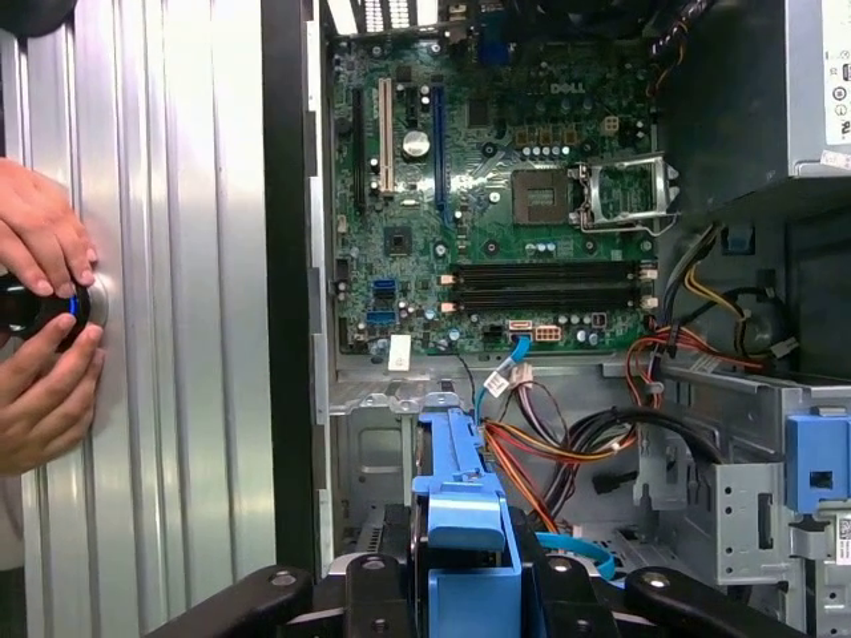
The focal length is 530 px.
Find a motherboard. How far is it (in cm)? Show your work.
Position in the image: (468, 145)
Opposite edges: (493, 39), (493, 350)
Apparent span = 350 - 39 = 311 px
True span ~ 22.9 cm
Depth = focal length * true span / apparent span = 530 * 22.9 / 311 = 39.0 cm
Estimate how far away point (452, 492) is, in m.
0.134
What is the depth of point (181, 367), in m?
0.427
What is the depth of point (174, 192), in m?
0.424
